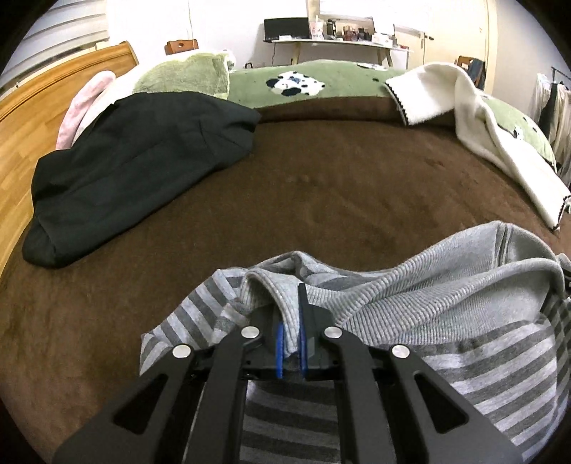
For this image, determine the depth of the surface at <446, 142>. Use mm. around 387 mm
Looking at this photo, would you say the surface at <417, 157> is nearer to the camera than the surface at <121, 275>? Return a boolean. false
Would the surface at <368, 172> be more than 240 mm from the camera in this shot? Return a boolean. true
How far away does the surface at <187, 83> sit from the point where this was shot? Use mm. around 343 mm
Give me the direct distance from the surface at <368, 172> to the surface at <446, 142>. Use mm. around 301 mm
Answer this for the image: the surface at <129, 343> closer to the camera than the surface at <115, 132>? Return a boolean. true
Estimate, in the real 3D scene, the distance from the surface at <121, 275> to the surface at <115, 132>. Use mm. around 301 mm
